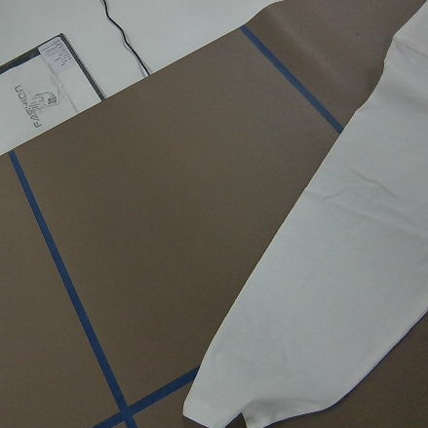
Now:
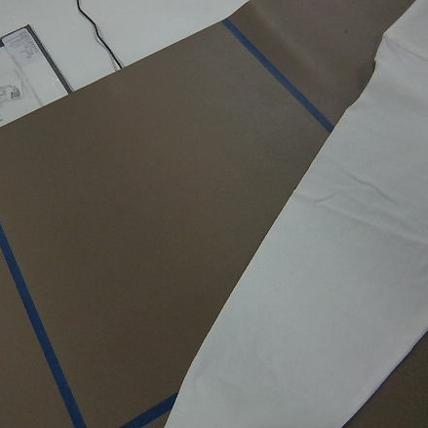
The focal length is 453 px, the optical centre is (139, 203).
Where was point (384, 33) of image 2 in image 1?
[394, 35]
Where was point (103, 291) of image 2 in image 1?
[135, 280]
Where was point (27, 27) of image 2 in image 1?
[61, 36]
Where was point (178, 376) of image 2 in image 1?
[200, 352]
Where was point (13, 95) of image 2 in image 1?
[50, 101]
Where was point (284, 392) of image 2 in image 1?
[292, 366]
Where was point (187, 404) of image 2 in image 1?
[208, 375]
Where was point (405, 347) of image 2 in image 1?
[402, 328]
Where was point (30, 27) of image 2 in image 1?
[63, 36]
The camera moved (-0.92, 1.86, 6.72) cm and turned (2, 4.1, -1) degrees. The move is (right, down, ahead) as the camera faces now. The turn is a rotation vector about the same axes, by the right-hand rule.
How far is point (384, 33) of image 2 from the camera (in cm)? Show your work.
Same point in image 1: (394, 35)
Lens distortion: small
Corrected for the turn = (394, 35) rotated by (-2, -4.1, 1) degrees = (353, 62)
Shift in x = 353 − 384 = -31 px
Pixels from centre = 353 − 139 = 214 px
Depth = (focal length × move right − pixels from centre × move ahead) / shift = (453 × (-0.92) − 214 × 6.72) / (-31) = (-416.76 − 1438.08) / (-31) = -1854.84 / (-31) = 59.8 cm
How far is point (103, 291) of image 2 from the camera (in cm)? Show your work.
Same point in image 1: (135, 280)
Lens distortion: small
Corrected for the turn = (135, 280) rotated by (-2, -4.1, 1) degrees = (101, 296)
Shift in y = 296 − 291 = 5 px, too small to triangulate
Depth ≈ 48.0 cm
